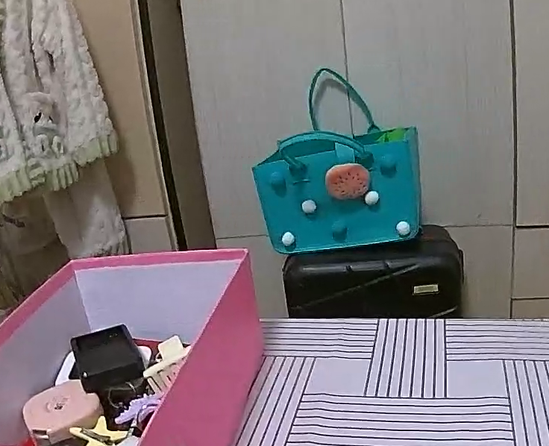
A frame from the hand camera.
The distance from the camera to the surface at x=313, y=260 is 1113 millimeters.
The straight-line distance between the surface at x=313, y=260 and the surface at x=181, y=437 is 794 millimeters.
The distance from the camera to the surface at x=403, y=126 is 1181 millimeters.
